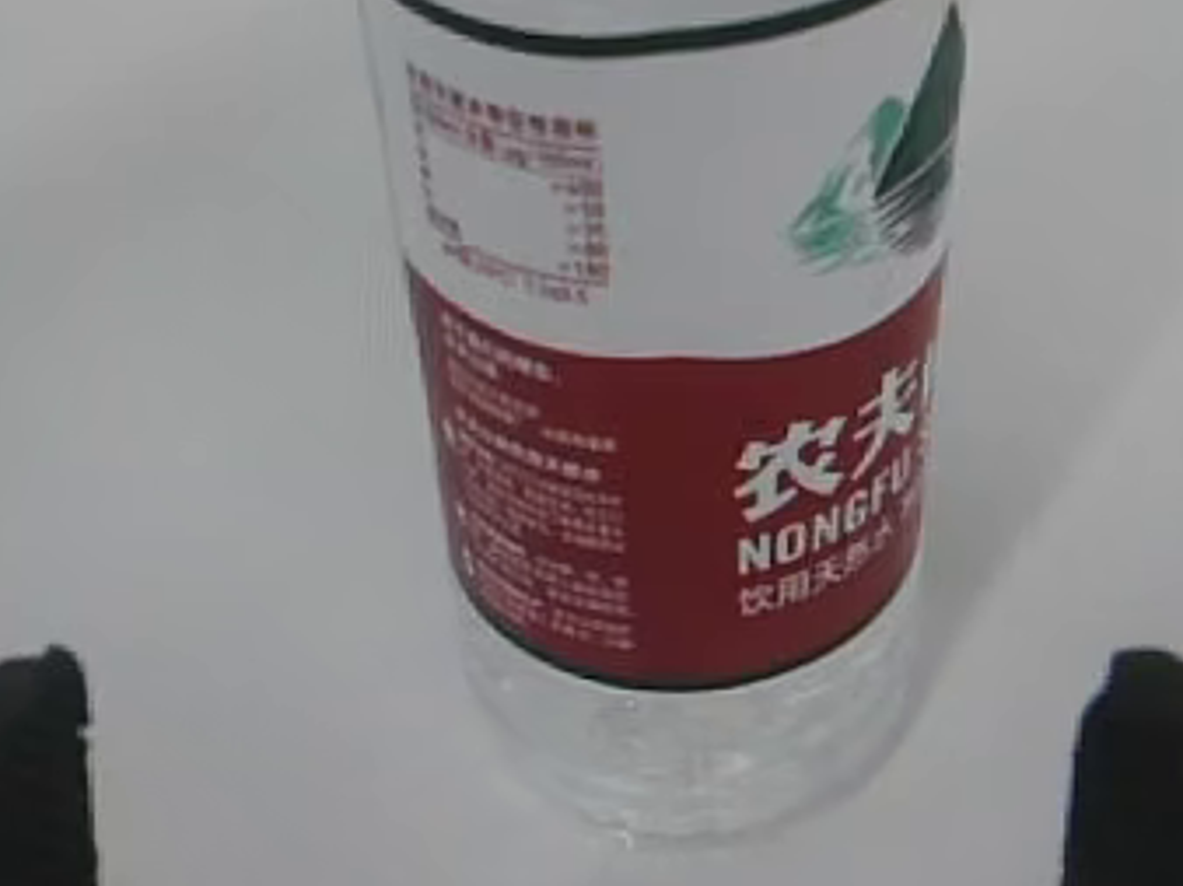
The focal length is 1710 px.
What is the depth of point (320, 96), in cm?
37.8
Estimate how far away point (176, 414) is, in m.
0.30
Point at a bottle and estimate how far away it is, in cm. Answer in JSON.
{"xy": [670, 243], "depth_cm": 16.0}
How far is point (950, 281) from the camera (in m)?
0.31
